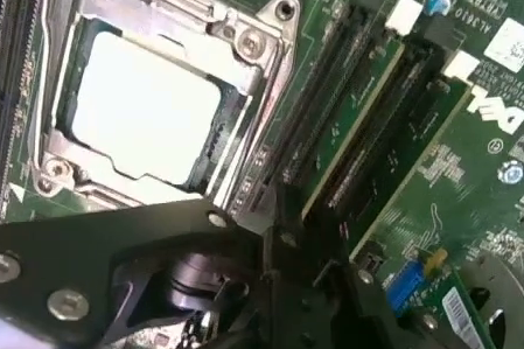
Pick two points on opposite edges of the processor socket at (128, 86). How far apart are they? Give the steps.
Physical size ≈ 8.0 cm
Edge pixels: (39, 76), (277, 103)
Size in pixels = sqrt((277 - 39)^2 + (103 - 76)^2) = 240 px
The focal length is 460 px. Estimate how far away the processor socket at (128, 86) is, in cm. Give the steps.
Depth = focal length * physical size / size in pixels = 460 * 8.0 / 240 = 15.3 cm
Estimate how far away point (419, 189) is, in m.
0.17
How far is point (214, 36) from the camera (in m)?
0.14
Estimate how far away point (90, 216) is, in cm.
9.6
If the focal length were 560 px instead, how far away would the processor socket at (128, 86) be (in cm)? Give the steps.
Depth = focal length * physical size / size in pixels = 560 * 8.0 / 240 = 18.7 cm
